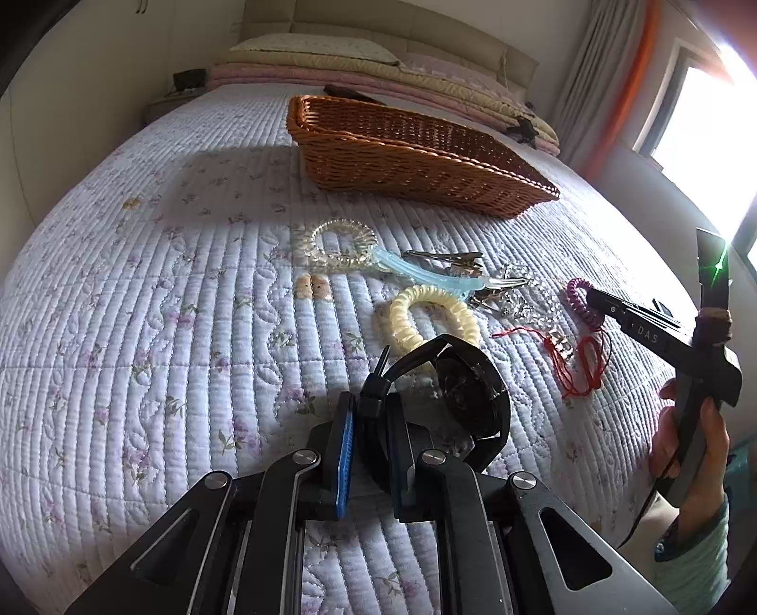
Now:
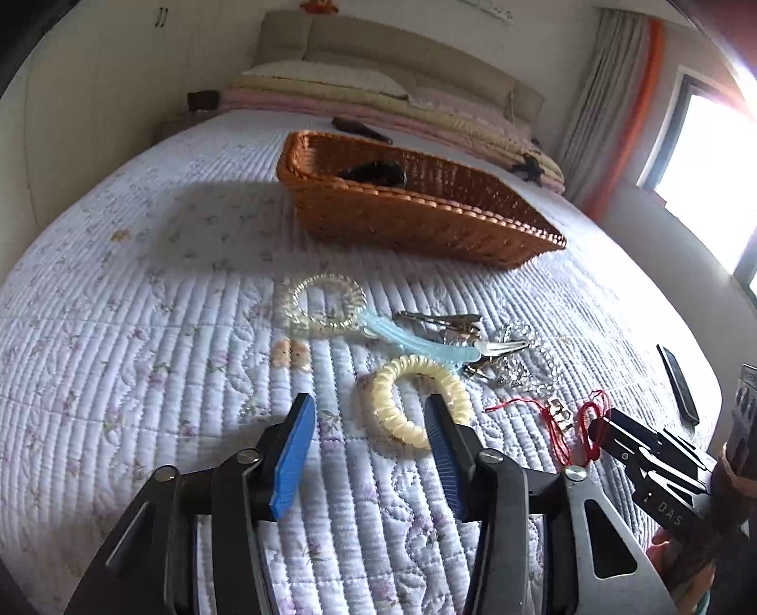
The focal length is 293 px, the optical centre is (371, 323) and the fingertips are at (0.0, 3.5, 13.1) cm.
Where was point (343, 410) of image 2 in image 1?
[365, 333]
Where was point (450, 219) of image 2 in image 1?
[450, 168]
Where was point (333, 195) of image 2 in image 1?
[342, 146]
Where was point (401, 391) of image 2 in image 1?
[415, 317]
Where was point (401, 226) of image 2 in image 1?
[405, 177]
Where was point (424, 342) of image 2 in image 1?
[433, 275]
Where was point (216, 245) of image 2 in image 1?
[230, 201]
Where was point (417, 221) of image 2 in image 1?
[420, 171]
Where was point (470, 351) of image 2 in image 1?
[474, 282]
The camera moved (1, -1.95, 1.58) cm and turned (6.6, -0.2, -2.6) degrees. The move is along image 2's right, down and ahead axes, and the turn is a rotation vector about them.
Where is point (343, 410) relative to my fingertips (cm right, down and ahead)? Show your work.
Match in image 1: (365, 333)
Lens distortion: too large to triangulate
Estimated depth ≈ 13.8 cm
Right of the camera = (x - centre x) × depth / focal length = (343 - 371) × 13.8 / 293 = -1.3 cm
Down from the camera = (y - centre y) × depth / focal length = (410 - 323) × 13.8 / 293 = 4.1 cm
Offset = (right, down, depth) - fingertips = (-1.3, 4.1, 13.8) - (0.0, 3.5, 13.1) = (-1.3, 0.6, 0.7) cm
If I closed now, would that point be between the fingertips? maybe
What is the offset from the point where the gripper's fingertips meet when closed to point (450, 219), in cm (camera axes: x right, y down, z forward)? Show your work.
Match in image 1: (450, 168)
Lens distortion: too large to triangulate
Estimated depth ≈ 21.1 cm
Right of the camera ≈ 6.1 cm
Down from the camera ≈ -8.1 cm
Offset = (right, down, depth) - fingertips = (6.1, -8.1, 21.1) - (0.0, 3.5, 13.1) = (6.1, -11.6, 8.0) cm
If I closed now, would that point be between the fingertips? no
